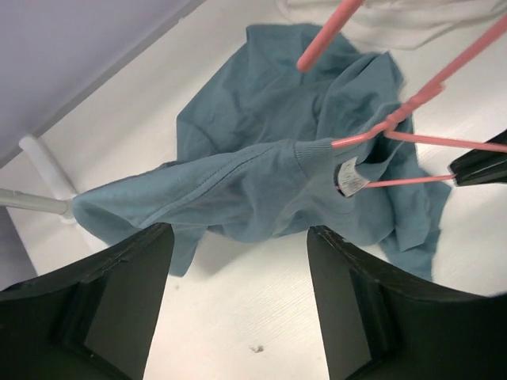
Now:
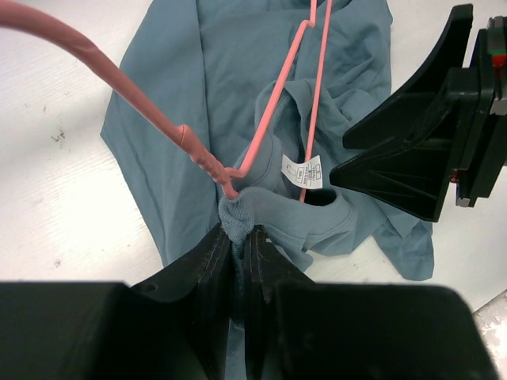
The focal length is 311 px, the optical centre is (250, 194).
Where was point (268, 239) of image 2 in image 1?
on the gripper
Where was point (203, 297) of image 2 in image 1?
on the gripper
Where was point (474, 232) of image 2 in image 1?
[500, 242]
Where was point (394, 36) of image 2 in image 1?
[403, 84]
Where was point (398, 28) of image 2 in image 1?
[406, 77]
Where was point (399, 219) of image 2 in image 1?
[413, 239]
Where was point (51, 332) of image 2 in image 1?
on the gripper
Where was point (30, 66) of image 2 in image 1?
[149, 161]
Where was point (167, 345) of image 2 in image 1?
on the gripper
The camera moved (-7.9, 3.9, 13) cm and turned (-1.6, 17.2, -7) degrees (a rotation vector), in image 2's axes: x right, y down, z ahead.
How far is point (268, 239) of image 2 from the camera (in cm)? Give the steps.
Match in image 1: it moves with the camera, so can't triangulate
Depth by eye ~ 11.6 cm
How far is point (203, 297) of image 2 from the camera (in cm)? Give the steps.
Match in image 1: it moves with the camera, so can't triangulate
Depth by eye ~ 7.0 cm
